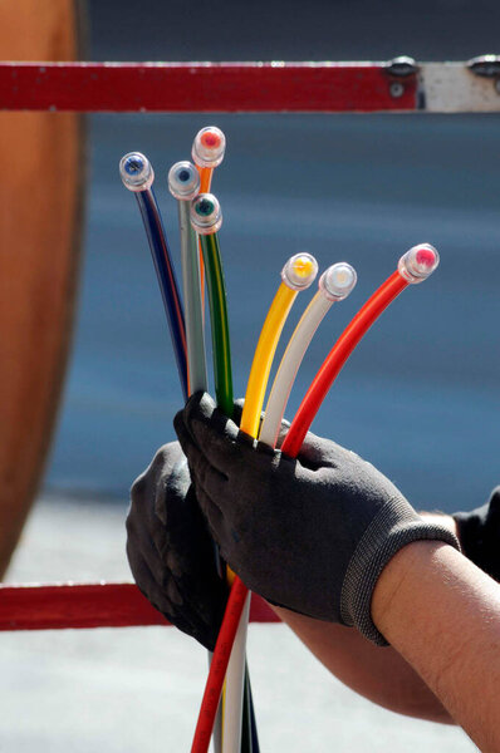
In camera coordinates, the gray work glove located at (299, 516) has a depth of 89 centimetres.
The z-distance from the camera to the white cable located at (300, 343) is 90 centimetres.
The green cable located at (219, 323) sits 93 centimetres from the camera.
